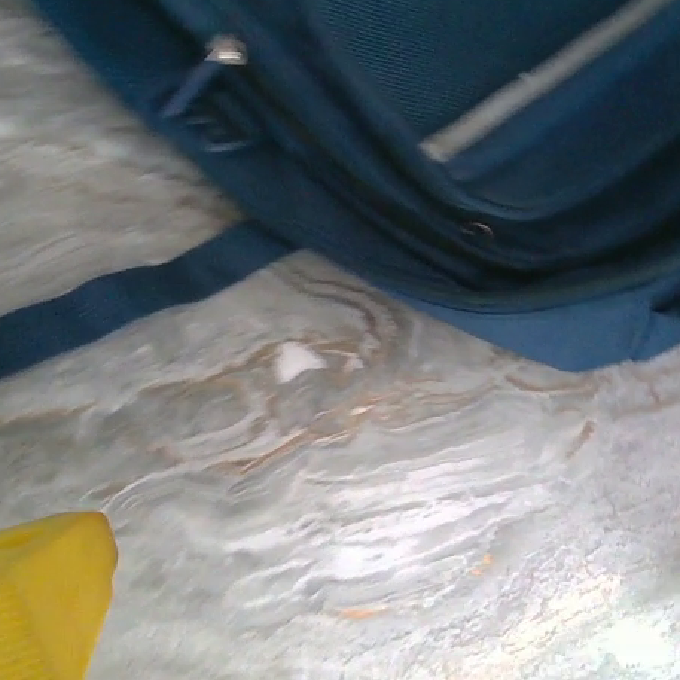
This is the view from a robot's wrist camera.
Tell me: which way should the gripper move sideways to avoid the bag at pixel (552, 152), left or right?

left

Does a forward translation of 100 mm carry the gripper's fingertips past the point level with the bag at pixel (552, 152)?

Nope.

